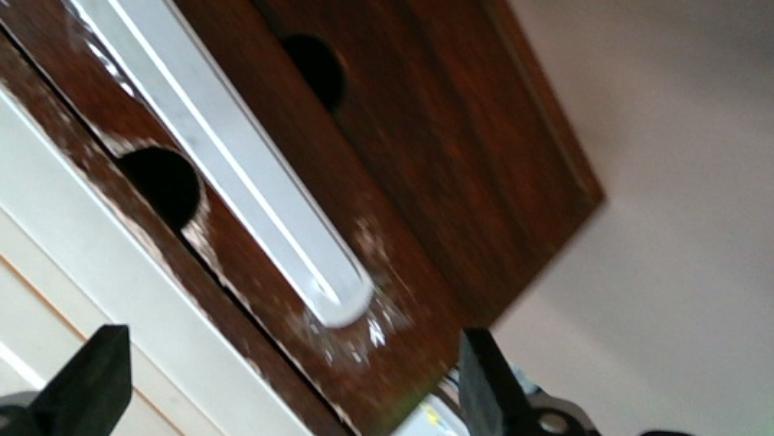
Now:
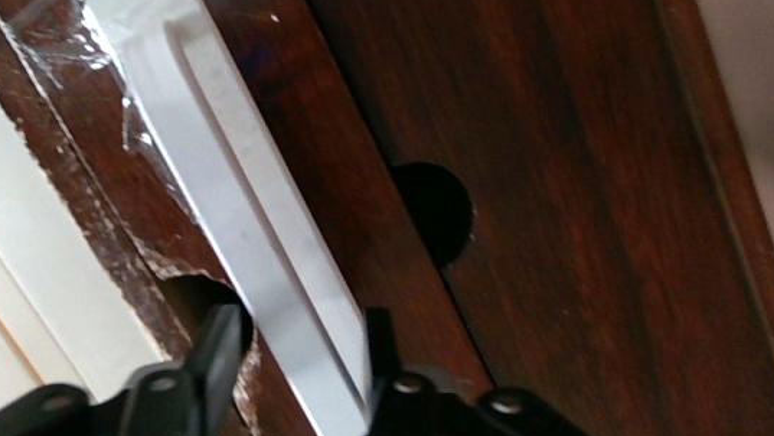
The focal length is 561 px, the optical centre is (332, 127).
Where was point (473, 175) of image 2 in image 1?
[338, 39]
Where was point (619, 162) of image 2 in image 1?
[433, 18]
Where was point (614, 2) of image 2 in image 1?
out of view
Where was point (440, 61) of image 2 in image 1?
out of view
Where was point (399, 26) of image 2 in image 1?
out of view
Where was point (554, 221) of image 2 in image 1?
[400, 67]
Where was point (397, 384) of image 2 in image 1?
on the gripper
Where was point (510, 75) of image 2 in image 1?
out of view
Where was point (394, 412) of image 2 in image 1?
on the gripper
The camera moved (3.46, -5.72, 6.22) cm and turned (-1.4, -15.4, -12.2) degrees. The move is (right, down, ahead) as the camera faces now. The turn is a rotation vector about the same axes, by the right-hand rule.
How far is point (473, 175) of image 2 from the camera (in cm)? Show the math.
Same point in image 1: (338, 39)
Lens distortion: small
With the camera's turn undone = (338, 39) rotated by (1.4, 15.4, 12.2) degrees = (514, 41)
Shift in y = 41 - 175 = -134 px
Pixels from centre = 41 - 127 = -86 px
Depth = (focal length * move down - pixels from centre * move ahead) / shift = (561 * (-5.72) - (-86) * 6.22) / (-134) = (-3208.92 - (-534.92)) / (-134) = -2674 / (-134) = 20.0 cm
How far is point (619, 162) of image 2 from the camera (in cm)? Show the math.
Same point in image 1: (433, 18)
Lens distortion: small
With the camera's turn undone = (433, 18) rotated by (1.4, 15.4, 12.2) degrees = (626, 36)
Shift in y = 36 - 162 = -126 px
Pixels from centre = 36 - 127 = -91 px
Depth = (focal length * move down - pixels from centre * move ahead) / shift = (561 * (-5.72) - (-91) * 6.22) / (-126) = (-3208.92 - (-566.02)) / (-126) = -2642.9 / (-126) = 21.0 cm
